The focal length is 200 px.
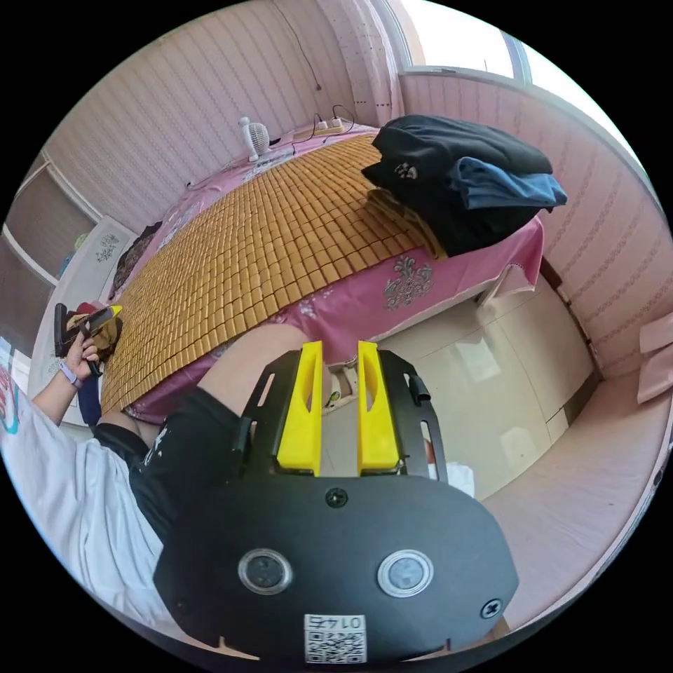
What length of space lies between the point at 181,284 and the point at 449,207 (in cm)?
59.5

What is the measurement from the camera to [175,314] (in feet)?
1.189

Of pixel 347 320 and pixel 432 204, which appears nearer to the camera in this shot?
pixel 432 204

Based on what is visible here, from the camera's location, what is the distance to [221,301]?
12.77 inches

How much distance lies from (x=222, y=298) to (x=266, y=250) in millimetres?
123

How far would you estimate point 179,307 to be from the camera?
368 mm

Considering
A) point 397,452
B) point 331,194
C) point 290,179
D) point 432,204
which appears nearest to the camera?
point 397,452

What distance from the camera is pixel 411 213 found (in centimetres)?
25.5

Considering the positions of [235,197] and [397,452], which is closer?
[397,452]

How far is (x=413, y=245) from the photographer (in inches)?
10.47

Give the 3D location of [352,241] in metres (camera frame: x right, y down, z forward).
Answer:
(0.025, -0.165, 0.296)

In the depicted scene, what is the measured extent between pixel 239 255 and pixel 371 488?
0.442 meters

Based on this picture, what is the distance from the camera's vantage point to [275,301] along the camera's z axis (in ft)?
0.943

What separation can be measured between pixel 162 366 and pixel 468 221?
585mm

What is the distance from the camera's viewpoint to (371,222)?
1.004ft

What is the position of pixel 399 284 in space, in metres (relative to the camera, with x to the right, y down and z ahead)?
(0.105, -0.099, 0.315)

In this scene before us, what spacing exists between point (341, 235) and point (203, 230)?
0.518 meters

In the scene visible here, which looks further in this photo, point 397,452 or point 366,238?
point 366,238

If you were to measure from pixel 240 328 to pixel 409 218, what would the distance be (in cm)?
31.7

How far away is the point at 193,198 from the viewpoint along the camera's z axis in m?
0.838

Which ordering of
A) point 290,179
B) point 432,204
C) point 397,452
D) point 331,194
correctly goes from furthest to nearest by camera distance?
1. point 290,179
2. point 331,194
3. point 432,204
4. point 397,452

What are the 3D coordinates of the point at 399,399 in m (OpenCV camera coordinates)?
(0.026, 0.024, 0.078)

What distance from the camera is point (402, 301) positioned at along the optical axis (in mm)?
354
